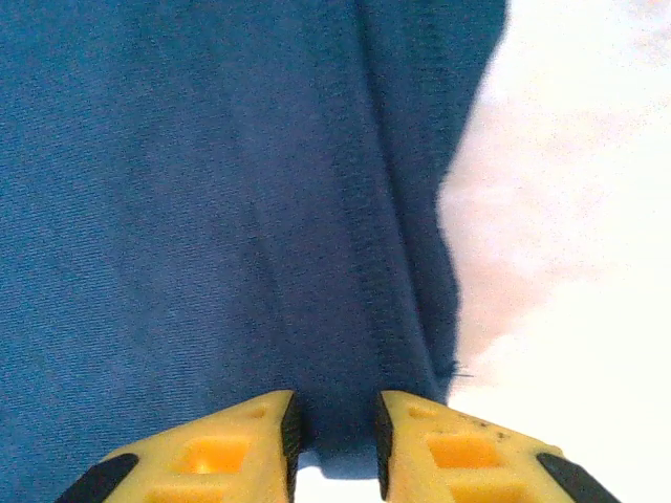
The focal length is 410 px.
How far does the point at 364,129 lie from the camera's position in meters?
0.086

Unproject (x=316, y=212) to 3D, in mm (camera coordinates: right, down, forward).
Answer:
(-4, -9, 89)

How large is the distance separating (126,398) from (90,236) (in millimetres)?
41

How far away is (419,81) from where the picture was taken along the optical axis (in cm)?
8.7

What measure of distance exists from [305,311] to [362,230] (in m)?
0.022

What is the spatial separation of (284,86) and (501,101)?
0.047 meters

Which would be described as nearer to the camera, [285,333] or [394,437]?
[394,437]

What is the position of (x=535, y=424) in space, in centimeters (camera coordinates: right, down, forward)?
(5.1, 4.3, 10.5)

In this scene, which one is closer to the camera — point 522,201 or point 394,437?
point 394,437

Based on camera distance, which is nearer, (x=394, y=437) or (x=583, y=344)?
(x=394, y=437)

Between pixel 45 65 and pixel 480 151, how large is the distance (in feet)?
0.323

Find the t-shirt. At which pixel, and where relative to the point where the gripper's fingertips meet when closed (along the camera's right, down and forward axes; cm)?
[209,209], offset (-2.9, -4.6, 0.1)

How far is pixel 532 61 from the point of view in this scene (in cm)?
8.8

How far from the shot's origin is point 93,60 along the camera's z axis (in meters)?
0.090

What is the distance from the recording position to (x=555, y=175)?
0.304 ft

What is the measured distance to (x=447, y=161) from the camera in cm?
9.1

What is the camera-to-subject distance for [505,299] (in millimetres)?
99

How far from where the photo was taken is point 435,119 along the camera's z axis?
88mm
